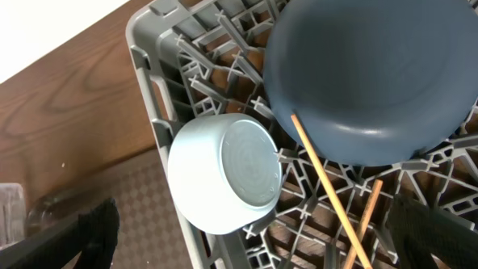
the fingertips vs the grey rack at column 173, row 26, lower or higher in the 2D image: Lower.
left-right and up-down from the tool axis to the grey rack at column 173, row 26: 4.3 inches to the left and 1.7 inches up.
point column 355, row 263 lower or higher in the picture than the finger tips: Lower.
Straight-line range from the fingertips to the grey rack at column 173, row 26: 12.1 inches.
